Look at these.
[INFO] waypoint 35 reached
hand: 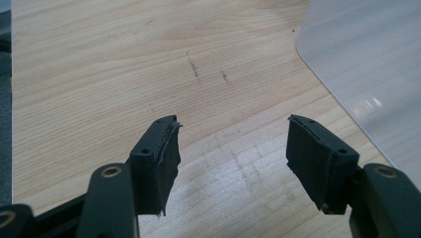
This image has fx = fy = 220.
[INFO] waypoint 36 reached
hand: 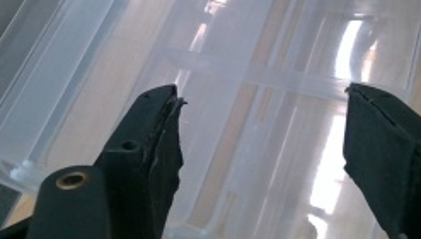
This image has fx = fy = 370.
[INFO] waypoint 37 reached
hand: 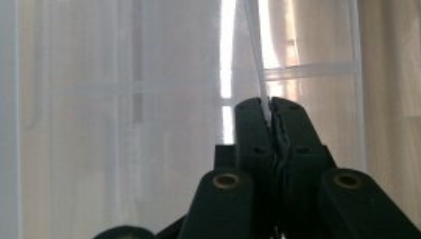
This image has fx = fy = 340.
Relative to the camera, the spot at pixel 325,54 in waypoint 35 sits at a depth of 6.7 in.
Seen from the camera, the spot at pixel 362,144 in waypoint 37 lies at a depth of 10.2 in.
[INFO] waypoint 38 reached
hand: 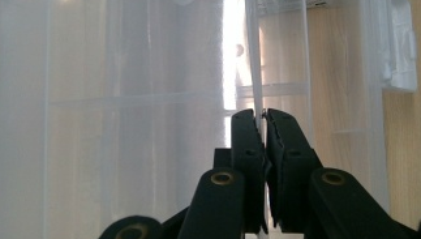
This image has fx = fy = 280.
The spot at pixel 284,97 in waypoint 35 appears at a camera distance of 6.5 in.
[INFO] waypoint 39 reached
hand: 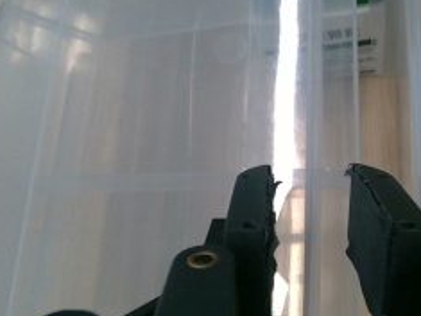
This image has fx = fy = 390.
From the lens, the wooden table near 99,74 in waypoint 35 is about 7.3 in away.
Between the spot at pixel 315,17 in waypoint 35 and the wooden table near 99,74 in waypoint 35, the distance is 7.4 in.
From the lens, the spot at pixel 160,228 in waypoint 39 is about 11.4 in away.
